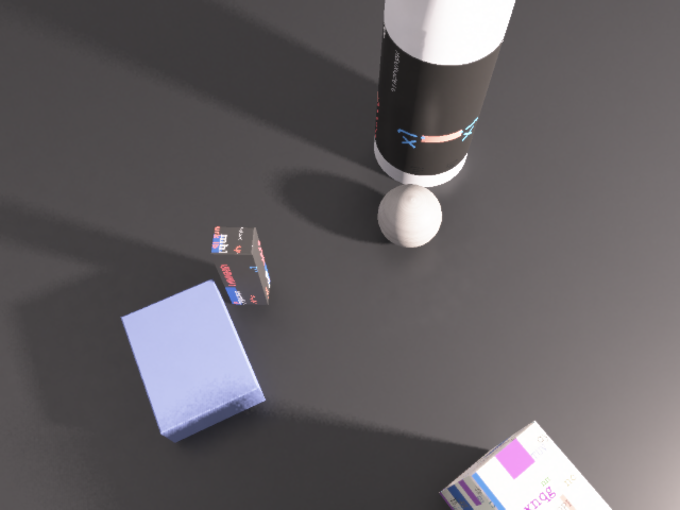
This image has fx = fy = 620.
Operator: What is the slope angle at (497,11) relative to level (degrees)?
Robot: Around 62°
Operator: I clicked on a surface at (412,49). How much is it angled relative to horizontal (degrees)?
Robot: Around 90°
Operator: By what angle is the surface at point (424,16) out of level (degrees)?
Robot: Around 62°
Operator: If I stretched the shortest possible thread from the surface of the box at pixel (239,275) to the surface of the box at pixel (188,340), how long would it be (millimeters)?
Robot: Around 5 mm
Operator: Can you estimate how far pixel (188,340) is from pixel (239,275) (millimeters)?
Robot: Around 49 mm
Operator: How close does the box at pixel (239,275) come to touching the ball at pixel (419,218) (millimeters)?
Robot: Around 80 mm
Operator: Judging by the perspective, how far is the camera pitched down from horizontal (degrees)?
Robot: Around 64°
